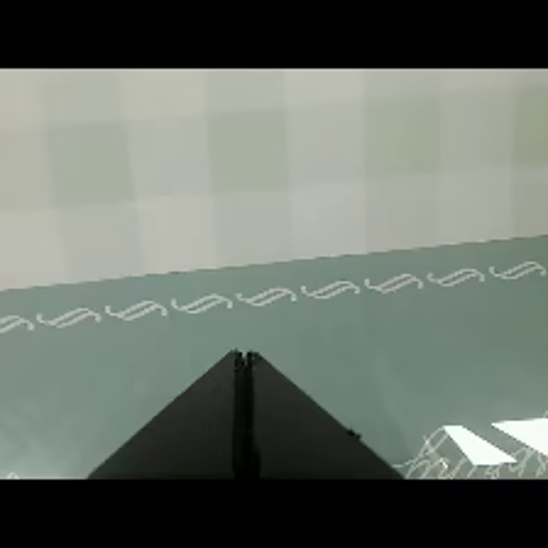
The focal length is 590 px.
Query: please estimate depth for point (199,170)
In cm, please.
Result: Around 29.7 cm
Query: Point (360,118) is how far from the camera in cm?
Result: Around 29.7 cm
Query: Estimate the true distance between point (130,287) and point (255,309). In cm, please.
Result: Around 6.8 cm
